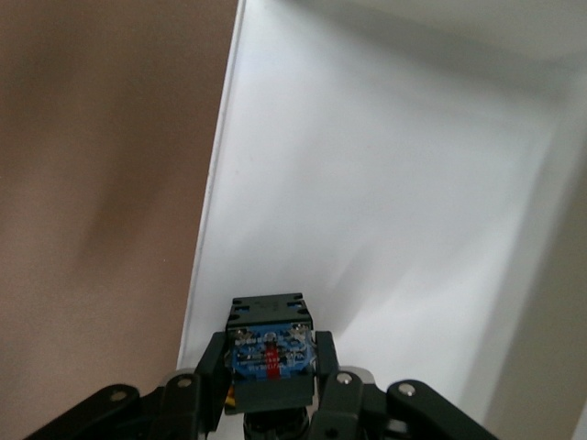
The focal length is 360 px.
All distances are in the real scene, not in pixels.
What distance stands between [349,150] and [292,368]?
0.093 metres

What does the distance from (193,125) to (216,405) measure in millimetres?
219

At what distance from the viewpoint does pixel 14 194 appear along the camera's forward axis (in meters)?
0.276

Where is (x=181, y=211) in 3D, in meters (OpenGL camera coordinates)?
(-0.096, 0.009, -0.299)

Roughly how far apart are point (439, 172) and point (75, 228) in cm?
27.8

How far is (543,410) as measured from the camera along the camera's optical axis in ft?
0.598

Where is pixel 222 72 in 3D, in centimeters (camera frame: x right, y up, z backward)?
(-5.8, 11.7, -27.8)

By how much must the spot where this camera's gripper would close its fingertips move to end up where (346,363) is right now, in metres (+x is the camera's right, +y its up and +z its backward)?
(0.037, -0.013, -0.017)

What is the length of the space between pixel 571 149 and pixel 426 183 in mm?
76

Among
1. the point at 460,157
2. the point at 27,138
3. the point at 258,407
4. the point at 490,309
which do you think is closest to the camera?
the point at 258,407

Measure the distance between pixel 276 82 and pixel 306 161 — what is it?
3.5cm

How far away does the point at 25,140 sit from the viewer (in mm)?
268

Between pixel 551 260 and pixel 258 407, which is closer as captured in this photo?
pixel 258 407

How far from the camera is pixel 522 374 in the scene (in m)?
0.190

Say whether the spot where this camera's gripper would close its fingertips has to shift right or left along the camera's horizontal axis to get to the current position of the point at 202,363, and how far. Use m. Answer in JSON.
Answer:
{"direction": "left", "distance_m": 0.024}

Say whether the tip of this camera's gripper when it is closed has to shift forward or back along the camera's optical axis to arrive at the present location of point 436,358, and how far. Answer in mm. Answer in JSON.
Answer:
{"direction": "forward", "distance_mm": 24}

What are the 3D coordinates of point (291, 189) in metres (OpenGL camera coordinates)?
(-0.002, 0.014, -0.155)

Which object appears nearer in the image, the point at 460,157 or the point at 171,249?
the point at 460,157

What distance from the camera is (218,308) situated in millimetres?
162

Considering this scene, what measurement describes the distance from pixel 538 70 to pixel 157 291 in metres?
0.307

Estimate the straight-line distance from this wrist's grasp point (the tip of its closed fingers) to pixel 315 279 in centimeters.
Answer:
3.9

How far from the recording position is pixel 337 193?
159 millimetres

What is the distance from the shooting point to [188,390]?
0.366ft

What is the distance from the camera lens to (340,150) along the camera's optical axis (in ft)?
0.509

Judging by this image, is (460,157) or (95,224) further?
(95,224)

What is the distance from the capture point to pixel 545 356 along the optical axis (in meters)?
0.184

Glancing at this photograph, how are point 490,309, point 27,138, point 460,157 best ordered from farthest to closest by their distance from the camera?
point 27,138
point 490,309
point 460,157
